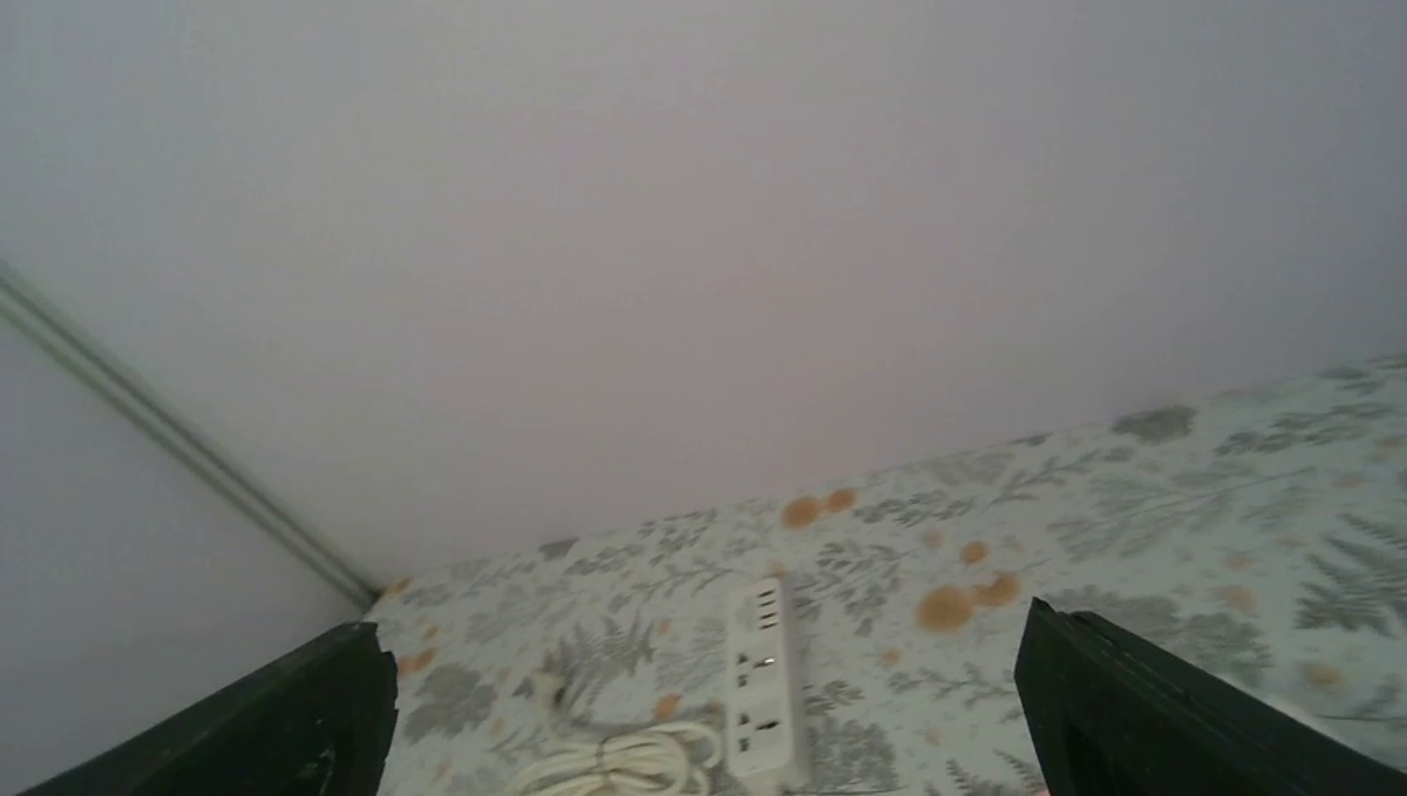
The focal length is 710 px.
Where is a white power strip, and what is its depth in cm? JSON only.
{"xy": [769, 755], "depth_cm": 46.9}
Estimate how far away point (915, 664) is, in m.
0.501
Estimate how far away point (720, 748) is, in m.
0.503
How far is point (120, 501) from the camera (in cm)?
76.1
